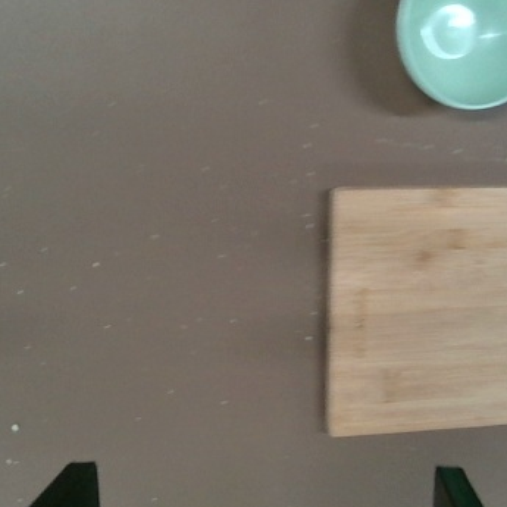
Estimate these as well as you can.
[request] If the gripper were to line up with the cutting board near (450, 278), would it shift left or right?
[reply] Right.
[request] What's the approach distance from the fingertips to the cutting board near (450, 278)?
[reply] About 35 cm.
